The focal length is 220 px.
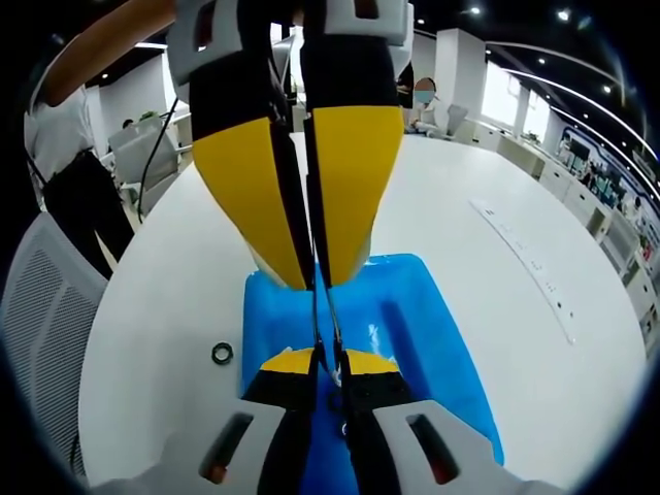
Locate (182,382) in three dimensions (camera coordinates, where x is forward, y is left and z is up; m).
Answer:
(0.118, 0.117, -0.102)

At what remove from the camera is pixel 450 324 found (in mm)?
110

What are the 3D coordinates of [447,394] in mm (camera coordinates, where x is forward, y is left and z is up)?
(101, -72, -89)

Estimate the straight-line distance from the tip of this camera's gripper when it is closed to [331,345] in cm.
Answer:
2.8

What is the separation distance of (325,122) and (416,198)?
1.022 feet

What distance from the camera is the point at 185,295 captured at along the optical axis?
17.9cm

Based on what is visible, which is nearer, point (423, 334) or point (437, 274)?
point (423, 334)

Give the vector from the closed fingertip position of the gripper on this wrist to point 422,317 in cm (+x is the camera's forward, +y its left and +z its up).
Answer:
(1.3, -6.0, 1.6)

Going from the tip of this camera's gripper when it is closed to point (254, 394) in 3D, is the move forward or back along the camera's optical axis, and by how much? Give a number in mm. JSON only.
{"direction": "back", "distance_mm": 63}

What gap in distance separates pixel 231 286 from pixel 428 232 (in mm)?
234

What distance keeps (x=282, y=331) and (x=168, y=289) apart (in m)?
0.138

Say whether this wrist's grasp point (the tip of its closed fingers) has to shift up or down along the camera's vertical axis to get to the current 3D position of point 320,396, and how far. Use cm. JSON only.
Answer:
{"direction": "down", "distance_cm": 3.5}

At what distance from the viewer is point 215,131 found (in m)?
0.041

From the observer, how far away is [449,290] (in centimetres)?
19.2

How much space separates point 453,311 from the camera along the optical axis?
0.174 metres

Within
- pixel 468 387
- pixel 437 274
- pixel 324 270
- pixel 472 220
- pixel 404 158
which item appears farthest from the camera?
pixel 404 158

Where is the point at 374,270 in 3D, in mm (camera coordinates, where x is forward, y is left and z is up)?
(152, -31, -13)

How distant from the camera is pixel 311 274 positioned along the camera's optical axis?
0.066m

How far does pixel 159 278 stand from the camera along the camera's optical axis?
19.0cm

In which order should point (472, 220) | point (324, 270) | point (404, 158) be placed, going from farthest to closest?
point (404, 158)
point (472, 220)
point (324, 270)

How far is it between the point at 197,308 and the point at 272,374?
13.7 centimetres

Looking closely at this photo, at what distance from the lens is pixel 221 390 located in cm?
12.1

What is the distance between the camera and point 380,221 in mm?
270

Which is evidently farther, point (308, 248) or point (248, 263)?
point (248, 263)

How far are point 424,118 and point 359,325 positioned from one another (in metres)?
2.530

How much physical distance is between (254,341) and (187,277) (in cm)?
14.1

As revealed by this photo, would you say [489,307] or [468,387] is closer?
[468,387]
